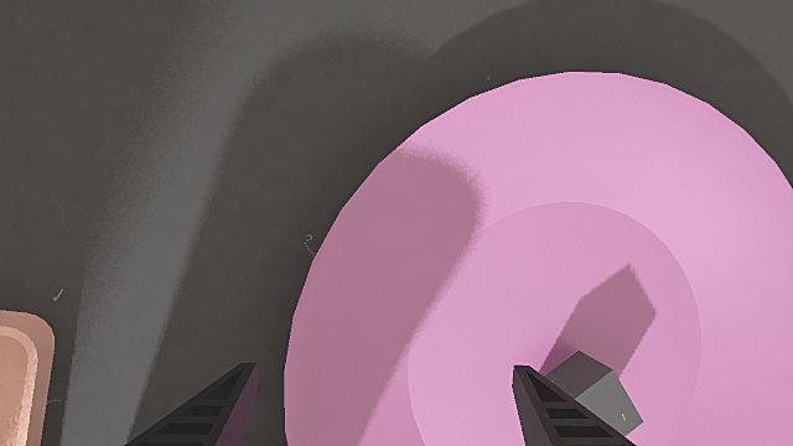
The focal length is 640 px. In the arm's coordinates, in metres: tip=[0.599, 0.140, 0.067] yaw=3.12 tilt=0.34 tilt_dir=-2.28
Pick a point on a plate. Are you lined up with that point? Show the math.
Plate: at (553, 273)
Going straight down, the gripper lands at: (329, 291)
Error right in the picture ≈ 0.095 m
Error up in the picture ≈ 0.002 m
Picture right, in the arm's axes = (cos(yaw), sin(yaw)) = (cos(3.12), sin(3.12)) = (-1.000, 0.022)
Picture up, in the arm's axes = (-sin(yaw), cos(yaw)) = (-0.022, -1.000)
Move = error right × picture right + error up × picture up = 0.095 × (-1.000, 0.022) + 0.002 × (-0.022, -1.000) = (-0.095, 0.000) m
Goal = tip + move = (0.599, 0.140) + (-0.095, 0.000) = (0.504, 0.140) m
Distance to move = √((-0.095)² + 0.000²) = 0.095 m
Lined up (within 0.02 m)? 0.095 ≥ 0.02, so no
